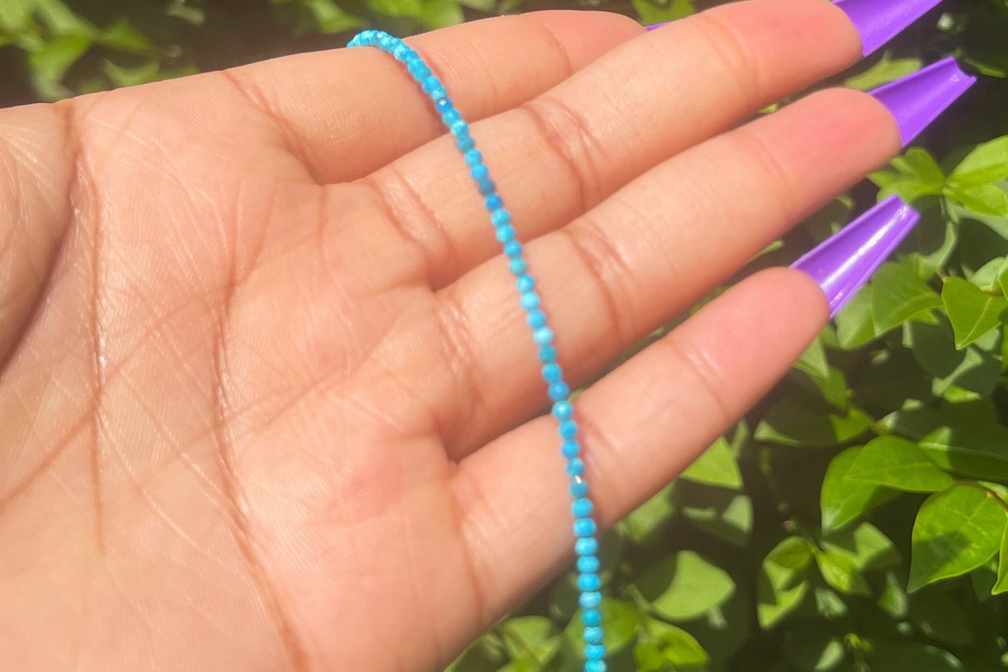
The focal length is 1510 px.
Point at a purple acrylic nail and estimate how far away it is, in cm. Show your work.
Position in the image: (858, 250)
Edges: (819, 284), (908, 206)
Span in pixels = √((908 − 819)² + (284 − 206)²) = 118 px
Actual span ≈ 1.7 cm
Distance = focal length × actual span / span in pixels = 1510 × 1.7 / 118 = 21.8 cm
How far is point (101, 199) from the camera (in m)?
0.21
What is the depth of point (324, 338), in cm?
21.1
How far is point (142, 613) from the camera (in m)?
0.19
